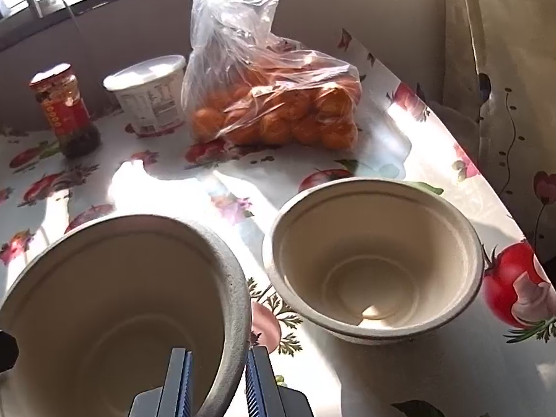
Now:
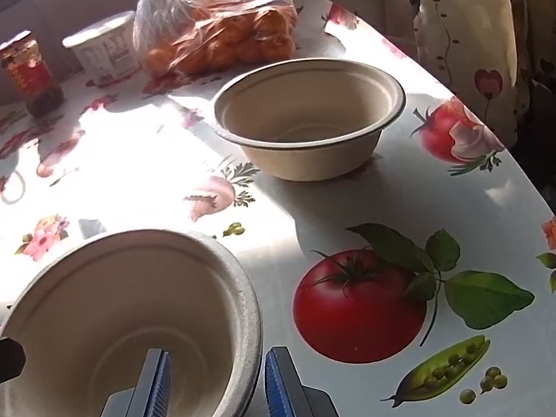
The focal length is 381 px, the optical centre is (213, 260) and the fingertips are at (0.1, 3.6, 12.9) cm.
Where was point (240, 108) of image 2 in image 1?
[300, 235]
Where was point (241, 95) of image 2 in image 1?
[302, 217]
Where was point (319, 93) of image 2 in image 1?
[388, 223]
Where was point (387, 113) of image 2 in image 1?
[462, 282]
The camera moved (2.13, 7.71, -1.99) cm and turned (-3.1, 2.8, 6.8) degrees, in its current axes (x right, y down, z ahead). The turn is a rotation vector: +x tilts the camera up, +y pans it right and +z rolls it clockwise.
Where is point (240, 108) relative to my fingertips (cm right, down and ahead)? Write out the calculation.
In image 1: (300, 235)
Lens distortion: too large to triangulate
Depth by eye ≈ 26.6 cm
Right of the camera ≈ 2.0 cm
Down from the camera ≈ -11.2 cm
Offset = (right, down, depth) - fingertips = (2.0, -11.2, 26.6) - (0.1, 3.6, 12.9) = (1.9, -14.8, 13.7) cm
Would closing now pinch that exact spot? no
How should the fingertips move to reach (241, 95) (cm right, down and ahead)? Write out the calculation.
In image 1: (302, 217)
Lens distortion: too large to triangulate
Depth by eye ≈ 26.8 cm
Right of the camera ≈ 2.1 cm
Down from the camera ≈ -12.4 cm
Offset = (right, down, depth) - fingertips = (2.1, -12.4, 26.8) - (0.1, 3.6, 12.9) = (2.0, -16.0, 13.9) cm
Would closing now pinch that exact spot? no
